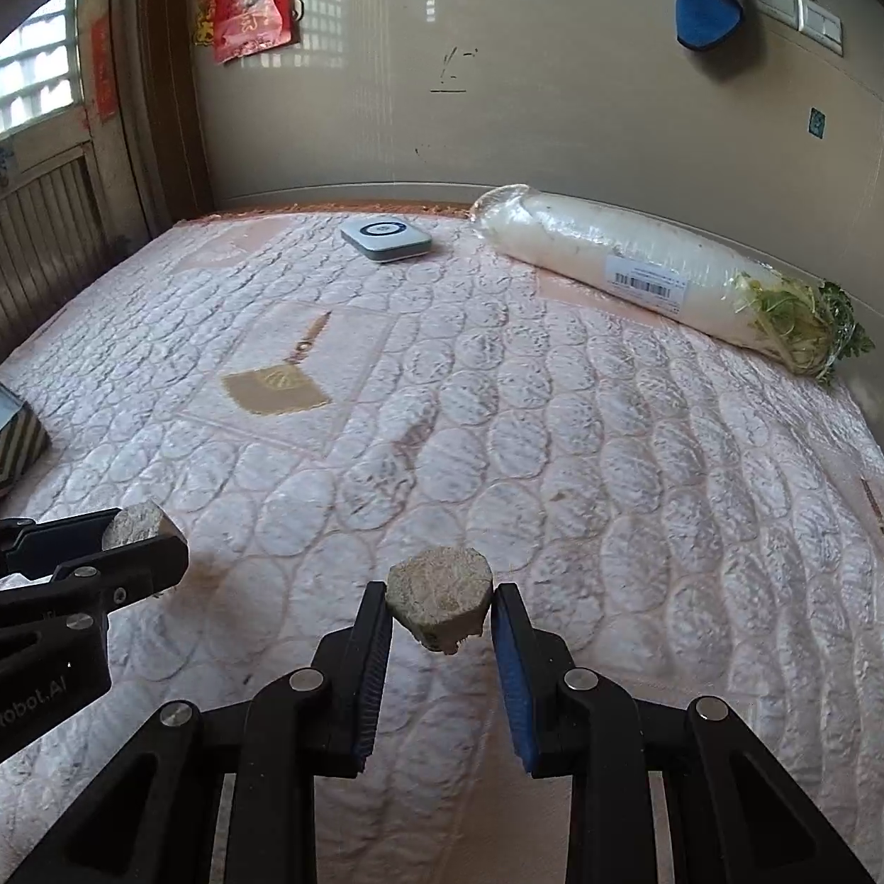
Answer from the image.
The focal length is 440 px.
**Question:** If the robot picked up the long white radish and carried it to the crumbly beige hexagonal chunk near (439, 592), would that object end up farther from the camera or closer to it than where it started?
[A] closer
[B] farther
**Answer:** [A] closer

**Question:** Is the crumbly beige hexagonal chunk less than 7 centimetres in width?
[A] Yes
[B] No
**Answer:** [A] Yes

**Question:** Does the long white radish have to shift right or left so it's in the horizontal middle of the photo?
[A] right
[B] left
**Answer:** [B] left

**Question:** The long white radish stays where it is. Does the crumbly beige hexagonal chunk need to be moved left or right to reach it?
[A] right
[B] left
**Answer:** [A] right

